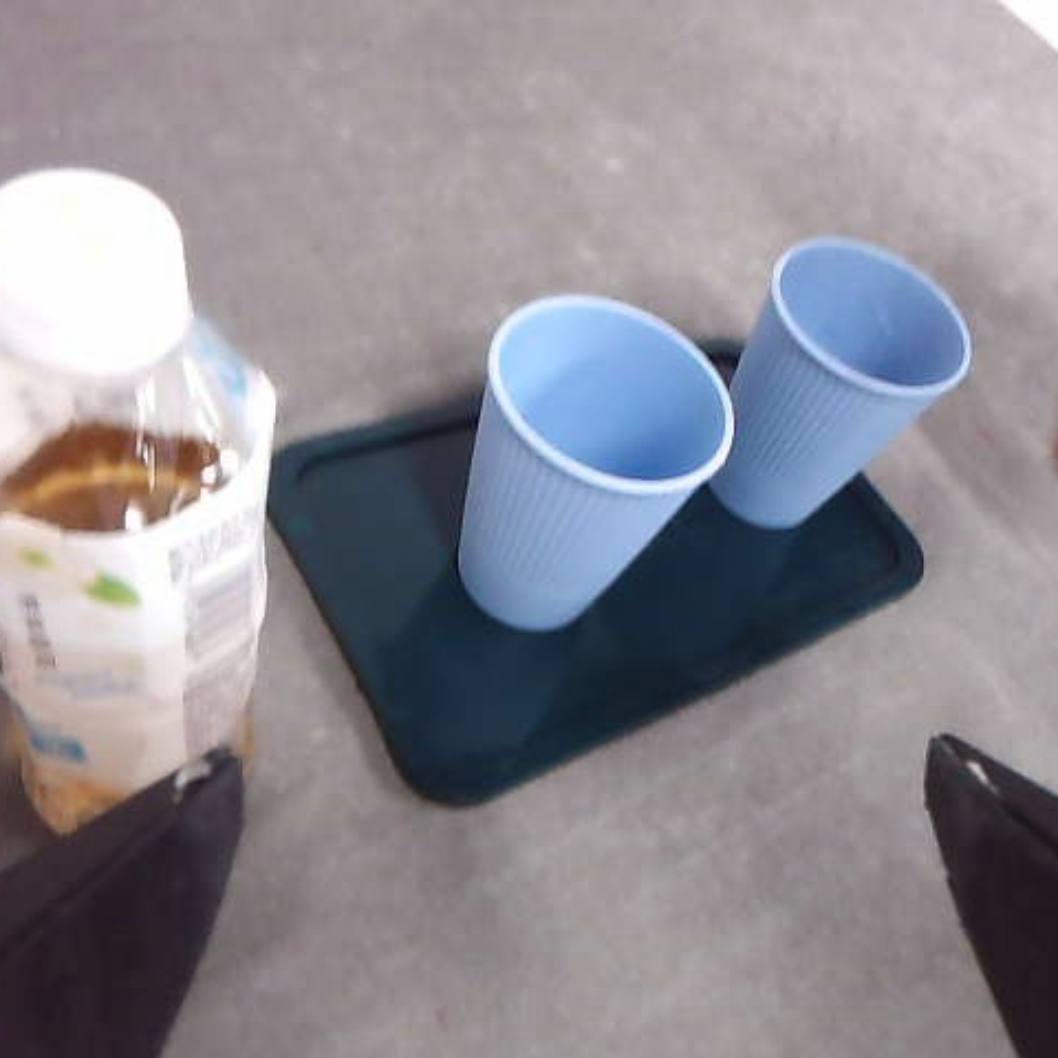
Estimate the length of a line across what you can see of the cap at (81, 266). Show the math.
Actual size ≈ 3.3 cm
Endpoints: (73, 170), (92, 374)
Size in pixels = √((92 - 73)² + (374 - 170)²) = 205 px
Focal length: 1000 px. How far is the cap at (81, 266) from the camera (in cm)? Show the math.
Depth = focal length × actual size / size in pixels = 1000 × 3.3 / 205 = 16.1 cm
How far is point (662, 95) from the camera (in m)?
0.648
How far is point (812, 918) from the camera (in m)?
0.358
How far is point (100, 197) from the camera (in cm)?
16.4
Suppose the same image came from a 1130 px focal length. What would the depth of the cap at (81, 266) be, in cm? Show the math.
Depth = focal length × actual size / size in pixels = 1130 × 3.3 / 205 = 18.2 cm
